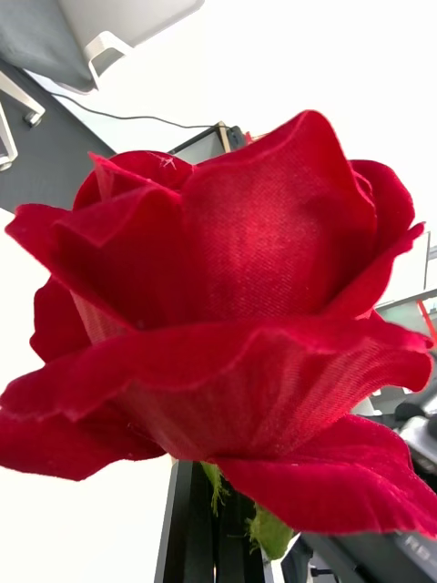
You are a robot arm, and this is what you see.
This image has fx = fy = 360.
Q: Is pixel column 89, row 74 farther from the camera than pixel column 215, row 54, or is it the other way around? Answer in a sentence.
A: Of the pair pixel column 89, row 74 and pixel column 215, row 54, the one farther out is pixel column 215, row 54.
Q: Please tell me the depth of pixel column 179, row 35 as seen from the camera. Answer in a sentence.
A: The camera sees pixel column 179, row 35 at a depth of 1.71 m.
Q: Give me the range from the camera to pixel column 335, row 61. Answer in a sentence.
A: Pixel column 335, row 61 is at a depth of 1.95 m.
